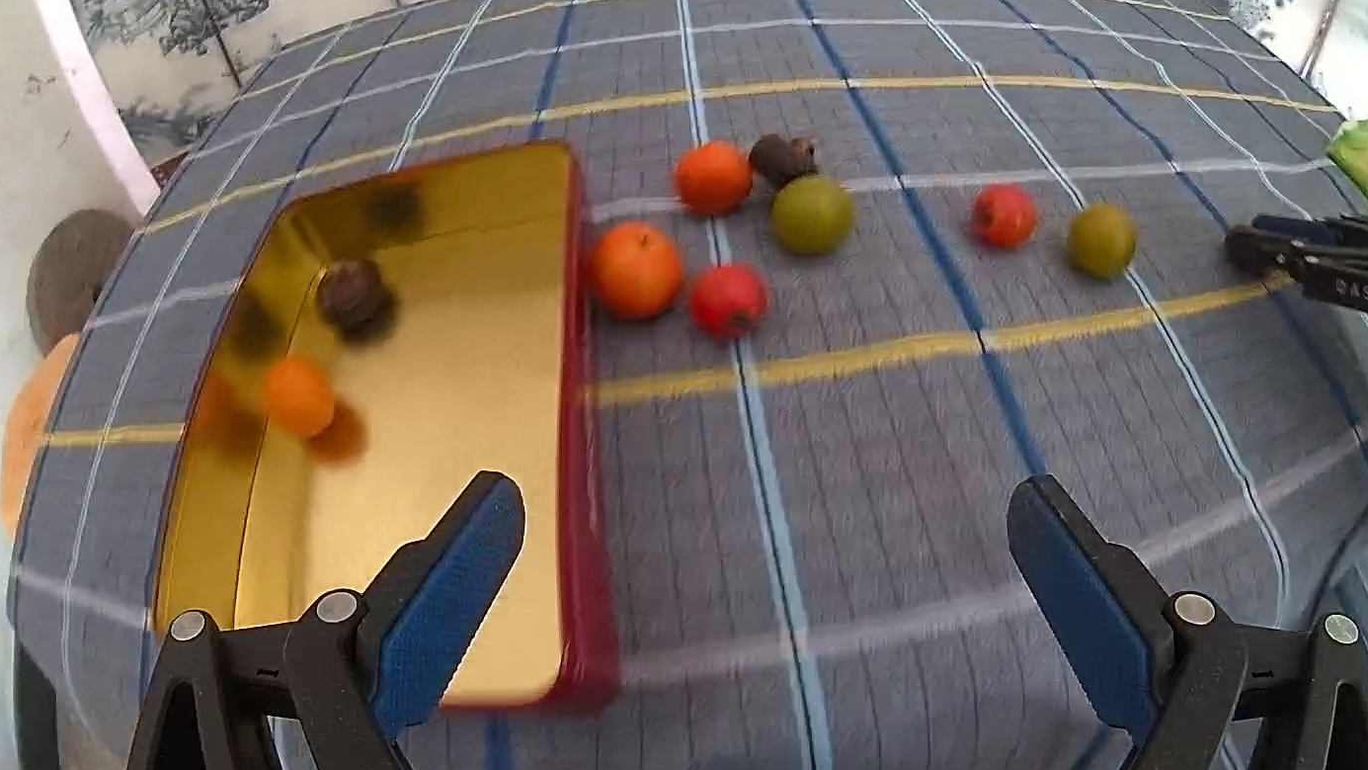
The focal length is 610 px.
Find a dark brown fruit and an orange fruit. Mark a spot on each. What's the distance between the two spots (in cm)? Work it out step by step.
Dark brown fruit: at (779, 158), depth: about 28.3 cm
Orange fruit: at (637, 270), depth: about 23.8 cm
Difference in the image plane: about 8.0 cm
Depth difference = 28.3 - 23.8 = 4.5 cm
Total distance = sqrt(difference in the image plane^2 + depth difference^2) = sqrt(8.0^2 + 4.5^2) = 9.2 cm
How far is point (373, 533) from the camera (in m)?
0.189
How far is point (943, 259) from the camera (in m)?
0.280
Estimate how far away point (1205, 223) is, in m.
0.303
